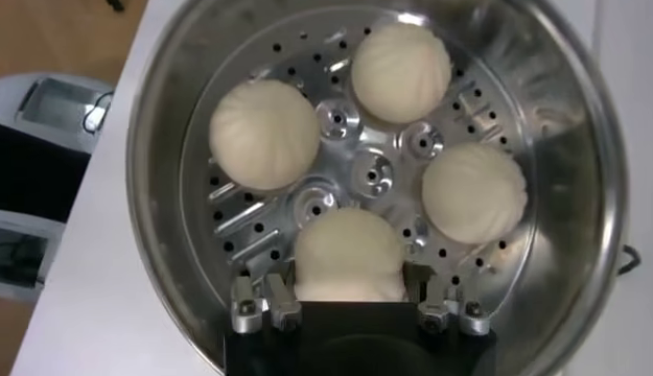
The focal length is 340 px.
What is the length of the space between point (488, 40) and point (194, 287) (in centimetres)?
27.7

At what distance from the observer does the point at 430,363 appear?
12.4 centimetres

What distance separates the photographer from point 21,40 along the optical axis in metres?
1.128

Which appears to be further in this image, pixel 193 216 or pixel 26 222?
pixel 26 222

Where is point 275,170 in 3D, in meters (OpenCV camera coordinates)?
(-0.032, -0.011, 0.217)

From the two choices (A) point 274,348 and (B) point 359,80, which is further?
(B) point 359,80

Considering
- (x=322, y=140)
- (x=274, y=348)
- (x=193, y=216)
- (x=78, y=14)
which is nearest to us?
(x=274, y=348)

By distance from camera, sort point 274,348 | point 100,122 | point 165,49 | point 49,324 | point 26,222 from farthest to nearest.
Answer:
1. point 100,122
2. point 26,222
3. point 49,324
4. point 165,49
5. point 274,348

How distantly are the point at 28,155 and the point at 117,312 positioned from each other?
1.815 feet

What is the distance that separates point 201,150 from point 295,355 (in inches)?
6.60

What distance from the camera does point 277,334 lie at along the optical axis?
0.462ft

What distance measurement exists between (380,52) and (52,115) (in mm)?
1030

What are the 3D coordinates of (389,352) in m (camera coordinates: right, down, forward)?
(0.024, 0.063, 0.130)

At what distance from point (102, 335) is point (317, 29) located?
36.7 cm

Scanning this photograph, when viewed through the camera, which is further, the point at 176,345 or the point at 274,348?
the point at 176,345

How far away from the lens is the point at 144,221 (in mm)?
172

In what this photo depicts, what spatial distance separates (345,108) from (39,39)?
4.477 feet

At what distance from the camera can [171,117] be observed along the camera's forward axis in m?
0.212

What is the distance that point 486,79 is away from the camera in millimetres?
271

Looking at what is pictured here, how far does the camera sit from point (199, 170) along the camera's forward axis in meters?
0.243

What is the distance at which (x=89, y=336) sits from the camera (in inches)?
13.94

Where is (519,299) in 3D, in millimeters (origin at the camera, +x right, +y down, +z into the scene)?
(134, 77, 233)

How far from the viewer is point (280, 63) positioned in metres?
0.265
